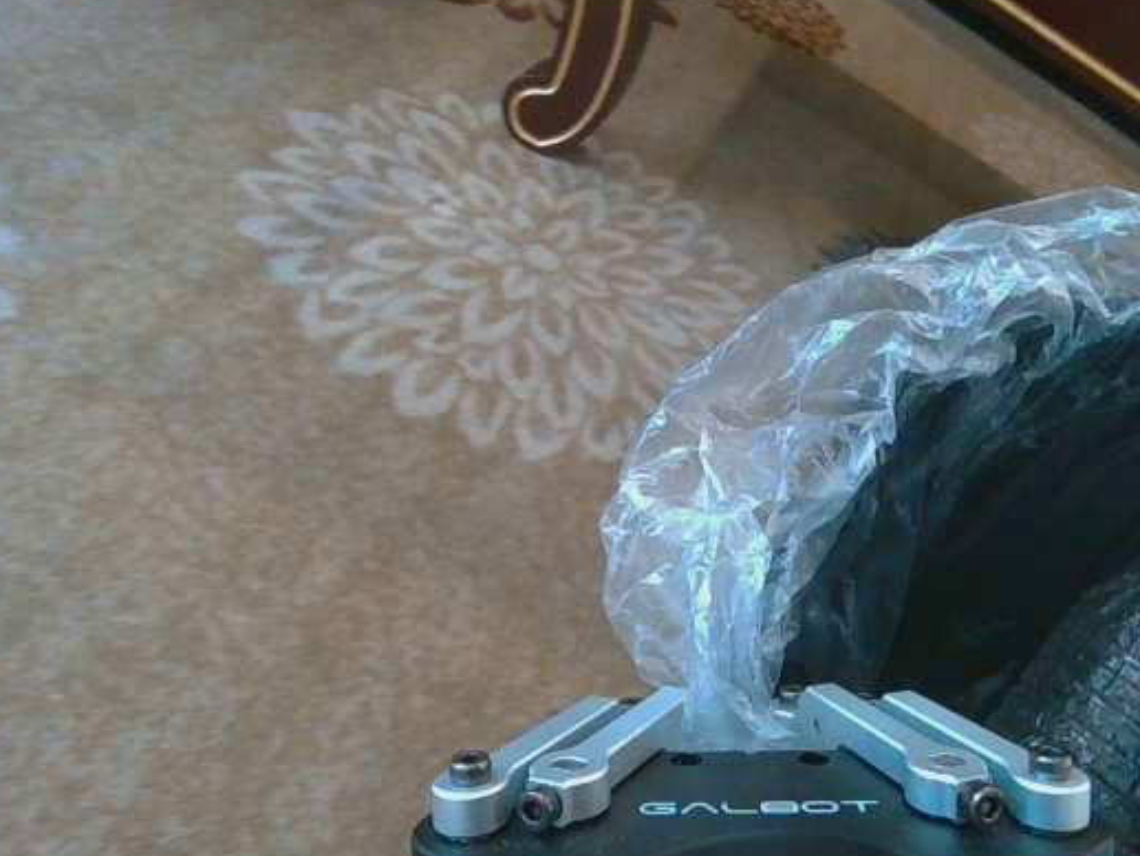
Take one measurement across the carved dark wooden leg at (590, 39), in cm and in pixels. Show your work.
True size ~ 7.2 cm
Opposite edges: (562, 26), (639, 61)
Size in pixels = sqrt((639 - 562)**2 + (61 - 26)**2) = 85 px
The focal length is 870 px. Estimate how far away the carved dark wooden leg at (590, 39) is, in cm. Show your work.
Depth = focal length * true size / size in pixels = 870 * 7.2 / 85 = 73.7 cm
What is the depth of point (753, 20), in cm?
127.5
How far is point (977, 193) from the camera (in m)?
1.263
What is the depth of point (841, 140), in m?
1.163
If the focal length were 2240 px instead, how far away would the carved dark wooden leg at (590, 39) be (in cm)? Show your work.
Depth = focal length * true size / size in pixels = 2240 * 7.2 / 85 = 189.7 cm
